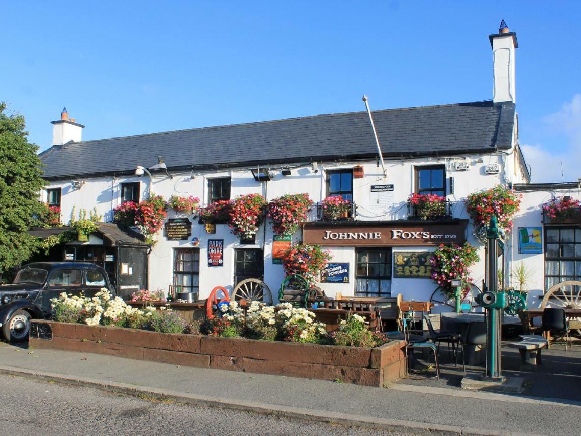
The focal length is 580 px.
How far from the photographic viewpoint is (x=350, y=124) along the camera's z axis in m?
18.5

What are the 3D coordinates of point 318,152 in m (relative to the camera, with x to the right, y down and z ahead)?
(0.84, -1.95, 17.35)

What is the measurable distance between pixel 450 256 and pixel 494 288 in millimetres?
6476

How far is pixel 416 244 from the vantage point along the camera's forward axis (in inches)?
608

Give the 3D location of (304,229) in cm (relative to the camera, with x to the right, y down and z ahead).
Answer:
(41, 34, 1669)

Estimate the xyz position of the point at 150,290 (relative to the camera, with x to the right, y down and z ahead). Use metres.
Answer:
(-4.47, 2.33, 18.63)

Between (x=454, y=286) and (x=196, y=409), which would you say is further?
(x=454, y=286)

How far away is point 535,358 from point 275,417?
5576mm

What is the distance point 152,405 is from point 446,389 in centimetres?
409

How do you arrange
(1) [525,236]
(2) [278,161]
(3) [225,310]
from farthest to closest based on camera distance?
(2) [278,161] > (1) [525,236] > (3) [225,310]

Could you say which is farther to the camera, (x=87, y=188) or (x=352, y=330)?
(x=87, y=188)

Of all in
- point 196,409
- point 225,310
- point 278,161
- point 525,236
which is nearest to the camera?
point 196,409

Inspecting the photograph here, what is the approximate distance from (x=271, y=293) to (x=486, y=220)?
635 cm

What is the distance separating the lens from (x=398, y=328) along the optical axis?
537 inches

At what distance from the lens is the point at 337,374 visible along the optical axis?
8.60 m

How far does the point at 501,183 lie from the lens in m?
14.8

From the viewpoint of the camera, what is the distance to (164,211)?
1871 centimetres

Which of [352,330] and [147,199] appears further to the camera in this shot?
[147,199]

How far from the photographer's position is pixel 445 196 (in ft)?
50.8

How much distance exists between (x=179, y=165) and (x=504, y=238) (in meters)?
10.3

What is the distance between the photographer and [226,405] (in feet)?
24.6

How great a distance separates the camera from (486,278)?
46.6 ft

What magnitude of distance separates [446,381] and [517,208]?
694 centimetres
